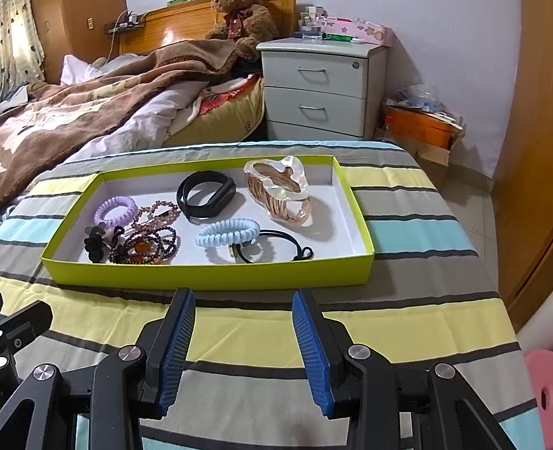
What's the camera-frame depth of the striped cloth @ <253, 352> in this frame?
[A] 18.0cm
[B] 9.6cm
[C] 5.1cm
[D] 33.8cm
A
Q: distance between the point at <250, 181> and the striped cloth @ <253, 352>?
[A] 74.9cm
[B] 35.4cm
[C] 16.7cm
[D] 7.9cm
C
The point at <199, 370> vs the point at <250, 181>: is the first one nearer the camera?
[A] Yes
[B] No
A
